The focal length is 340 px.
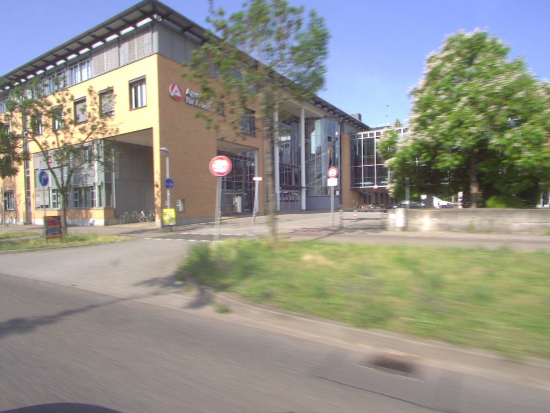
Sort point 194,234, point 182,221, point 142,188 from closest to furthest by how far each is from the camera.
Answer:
point 194,234 < point 182,221 < point 142,188

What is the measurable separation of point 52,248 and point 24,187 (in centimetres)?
2663

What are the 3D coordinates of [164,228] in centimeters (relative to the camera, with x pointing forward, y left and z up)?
(2292, 744, -140)

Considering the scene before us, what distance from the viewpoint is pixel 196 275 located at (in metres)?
6.90

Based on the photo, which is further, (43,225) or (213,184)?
(43,225)

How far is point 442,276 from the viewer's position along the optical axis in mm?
5833

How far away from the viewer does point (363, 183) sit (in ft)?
165

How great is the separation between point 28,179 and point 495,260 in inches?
1570

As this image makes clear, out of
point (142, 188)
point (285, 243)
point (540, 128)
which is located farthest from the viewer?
point (142, 188)

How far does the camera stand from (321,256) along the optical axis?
317 inches

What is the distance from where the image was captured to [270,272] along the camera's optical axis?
680cm

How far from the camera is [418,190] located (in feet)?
69.4

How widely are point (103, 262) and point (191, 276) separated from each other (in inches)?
172

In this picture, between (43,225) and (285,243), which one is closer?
(285,243)

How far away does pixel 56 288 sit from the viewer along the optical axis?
23.3 feet

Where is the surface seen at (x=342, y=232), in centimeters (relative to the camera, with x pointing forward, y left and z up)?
(1442, -290, -109)

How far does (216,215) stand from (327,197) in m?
23.1

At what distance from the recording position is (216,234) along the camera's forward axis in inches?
644

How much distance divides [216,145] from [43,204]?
1807 cm

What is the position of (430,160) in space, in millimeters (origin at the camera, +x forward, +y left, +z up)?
(17329, -8076, 2265)

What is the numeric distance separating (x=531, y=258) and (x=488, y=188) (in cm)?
1208

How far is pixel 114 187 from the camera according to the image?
27.4 m

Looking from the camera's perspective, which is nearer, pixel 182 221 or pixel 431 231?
pixel 431 231
